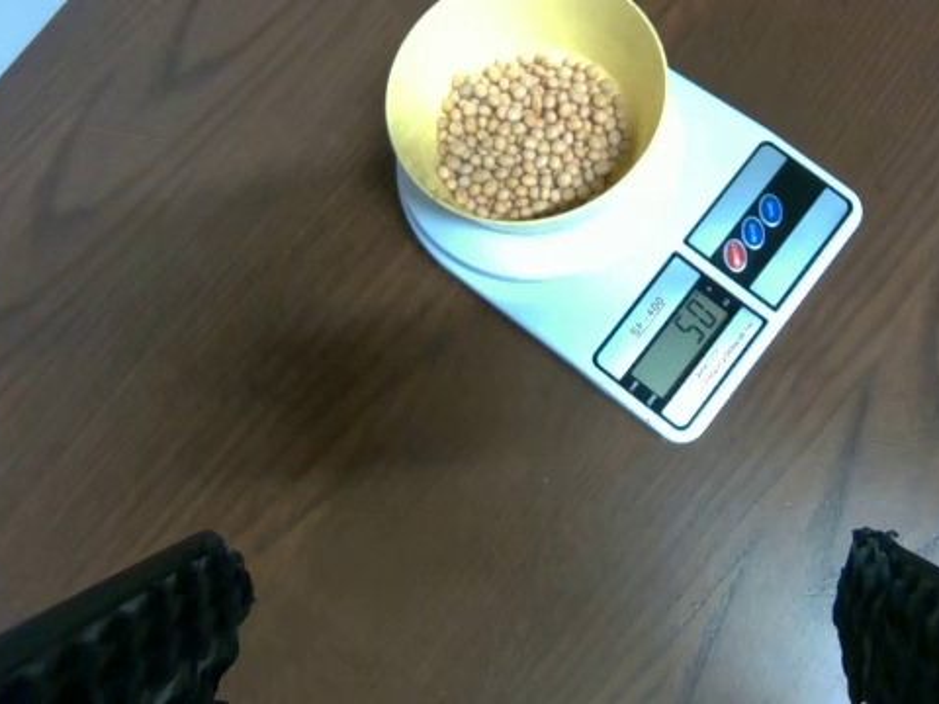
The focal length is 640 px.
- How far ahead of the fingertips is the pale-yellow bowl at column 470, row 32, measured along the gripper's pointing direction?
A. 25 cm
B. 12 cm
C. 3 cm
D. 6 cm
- A
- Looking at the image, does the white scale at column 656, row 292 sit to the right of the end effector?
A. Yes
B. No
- A
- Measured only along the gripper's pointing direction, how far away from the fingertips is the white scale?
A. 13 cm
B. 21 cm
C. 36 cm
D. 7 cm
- B
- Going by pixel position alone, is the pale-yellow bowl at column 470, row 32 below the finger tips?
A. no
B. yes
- A
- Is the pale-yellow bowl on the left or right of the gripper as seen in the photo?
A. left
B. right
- A
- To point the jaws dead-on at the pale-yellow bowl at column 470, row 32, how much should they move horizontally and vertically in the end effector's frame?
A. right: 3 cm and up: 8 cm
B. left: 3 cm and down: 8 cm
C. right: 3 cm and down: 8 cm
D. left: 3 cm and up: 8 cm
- D
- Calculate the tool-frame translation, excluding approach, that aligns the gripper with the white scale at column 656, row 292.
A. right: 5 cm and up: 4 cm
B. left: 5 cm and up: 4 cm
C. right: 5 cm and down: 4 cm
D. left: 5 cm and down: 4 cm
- C
